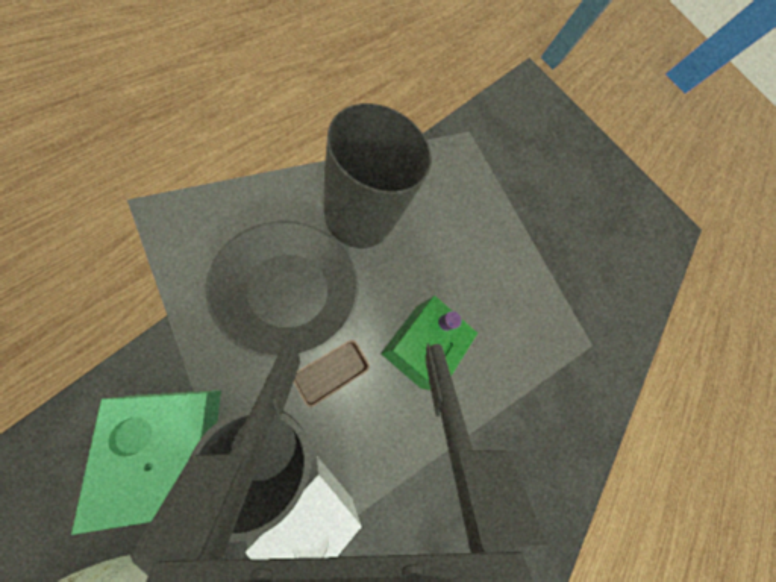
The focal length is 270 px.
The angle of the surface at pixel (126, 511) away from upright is 90 degrees.
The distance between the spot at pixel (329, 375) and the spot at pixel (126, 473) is 168 millimetres.
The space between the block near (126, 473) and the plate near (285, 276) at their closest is 42 millimetres.
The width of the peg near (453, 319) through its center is 18 millimetres.
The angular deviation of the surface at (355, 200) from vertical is 0 degrees.
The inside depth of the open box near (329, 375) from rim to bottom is 26 millimetres.
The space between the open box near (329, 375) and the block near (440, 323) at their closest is 22 millimetres.
